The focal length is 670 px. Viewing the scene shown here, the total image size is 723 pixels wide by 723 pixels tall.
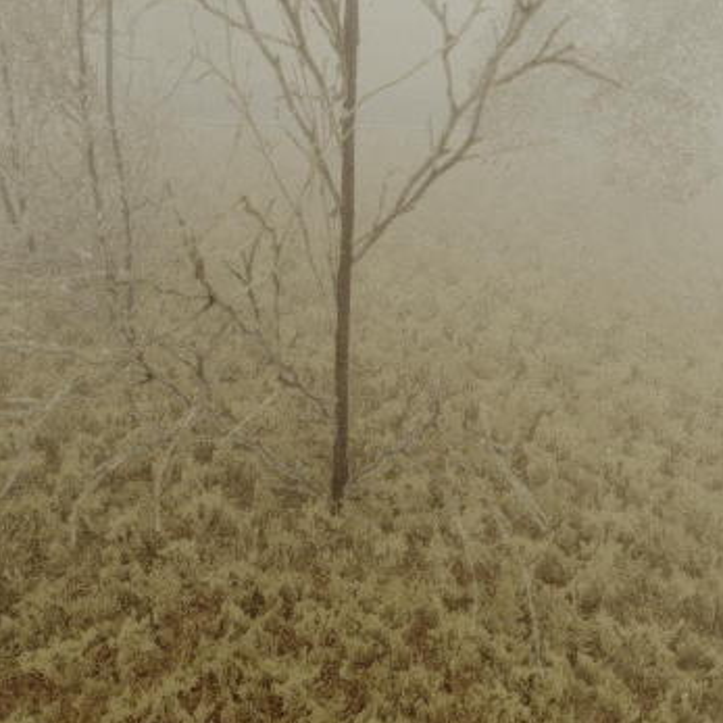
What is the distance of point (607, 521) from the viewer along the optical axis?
31.0 feet

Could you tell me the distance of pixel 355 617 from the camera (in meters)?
7.92

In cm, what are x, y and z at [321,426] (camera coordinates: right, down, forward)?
(-52, 85, 1002)

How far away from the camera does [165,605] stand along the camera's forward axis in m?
8.14

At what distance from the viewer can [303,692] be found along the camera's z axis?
711 centimetres

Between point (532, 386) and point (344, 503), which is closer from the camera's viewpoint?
point (344, 503)

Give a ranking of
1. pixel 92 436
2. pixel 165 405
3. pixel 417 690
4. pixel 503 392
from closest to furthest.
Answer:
pixel 417 690
pixel 92 436
pixel 165 405
pixel 503 392

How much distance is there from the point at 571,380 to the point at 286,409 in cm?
500

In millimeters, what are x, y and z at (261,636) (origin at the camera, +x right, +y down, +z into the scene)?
(-970, 2743, 7637)

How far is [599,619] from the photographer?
7.80 meters

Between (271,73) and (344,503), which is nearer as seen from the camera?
(344,503)

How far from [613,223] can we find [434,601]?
39.6 ft

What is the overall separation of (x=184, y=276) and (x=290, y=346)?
316 cm

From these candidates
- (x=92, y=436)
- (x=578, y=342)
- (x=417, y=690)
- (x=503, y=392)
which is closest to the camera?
(x=417, y=690)

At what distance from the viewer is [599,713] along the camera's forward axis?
7.40 metres

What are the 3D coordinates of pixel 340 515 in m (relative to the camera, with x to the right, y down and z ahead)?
(-0.21, 1.88, 9.06)

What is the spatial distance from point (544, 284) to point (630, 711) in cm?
934

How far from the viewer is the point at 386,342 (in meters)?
12.3

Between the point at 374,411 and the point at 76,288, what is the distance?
6909mm

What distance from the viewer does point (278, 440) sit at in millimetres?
9773

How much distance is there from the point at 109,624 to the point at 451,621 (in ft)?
11.8

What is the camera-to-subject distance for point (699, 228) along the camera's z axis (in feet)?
58.4

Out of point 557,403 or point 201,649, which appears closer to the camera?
point 201,649
